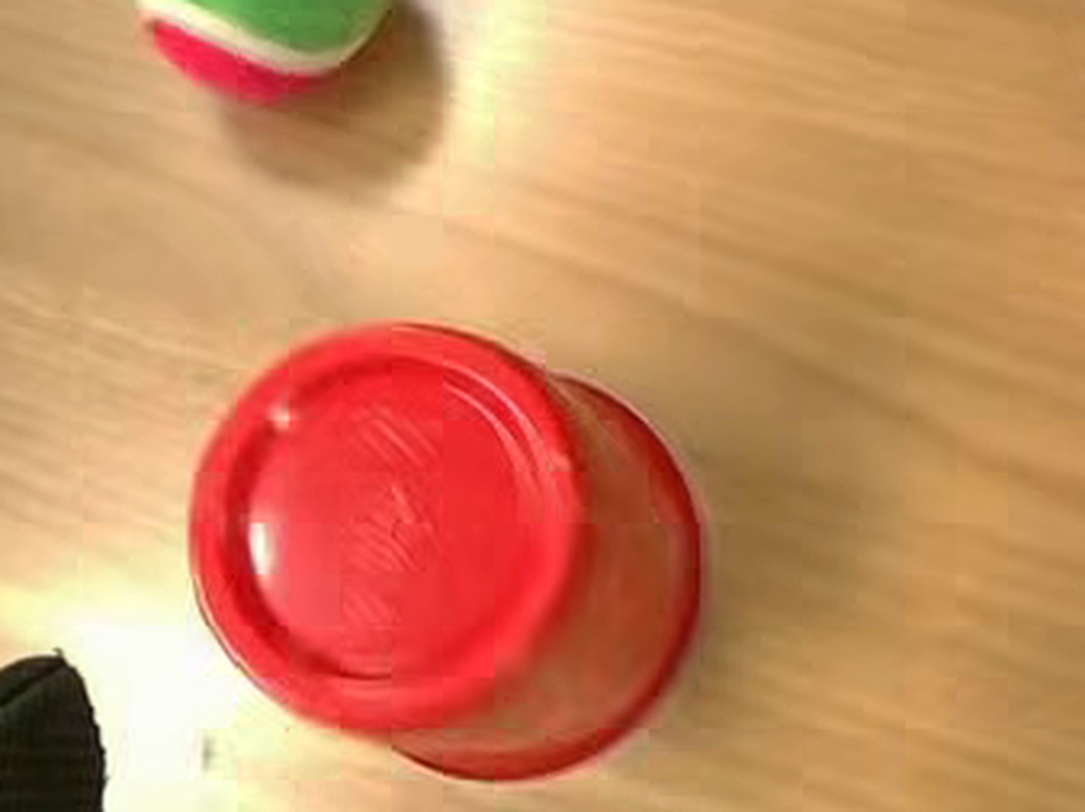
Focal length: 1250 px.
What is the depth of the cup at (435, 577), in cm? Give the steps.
Actual size ~ 6.0 cm
Edge pixels: (371, 736), (523, 361)
Apparent size = sqrt((523 - 371)**2 + (736 - 361)**2) = 405 px
Depth = focal length * actual size / apparent size = 1250 * 6.0 / 405 = 18.5 cm
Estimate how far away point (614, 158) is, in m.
0.330
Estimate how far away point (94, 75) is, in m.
0.345
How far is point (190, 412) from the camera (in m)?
0.315
